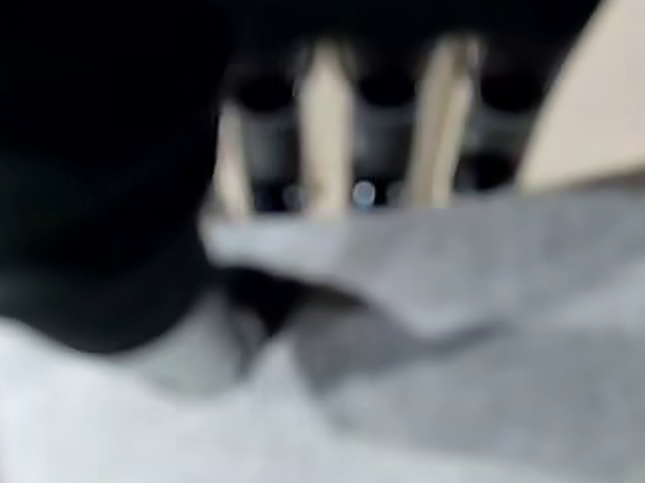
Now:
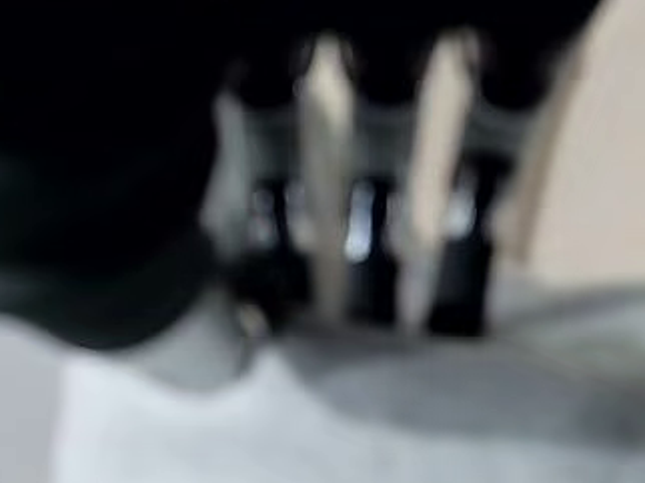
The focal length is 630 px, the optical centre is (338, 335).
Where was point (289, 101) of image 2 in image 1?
on the gripper
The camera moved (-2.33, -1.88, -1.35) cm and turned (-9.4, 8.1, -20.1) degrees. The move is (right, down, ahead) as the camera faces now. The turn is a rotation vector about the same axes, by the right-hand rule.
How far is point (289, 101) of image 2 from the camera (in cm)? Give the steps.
In image 1: it moves with the camera, so can't triangulate
Depth by eye ≈ 9.8 cm
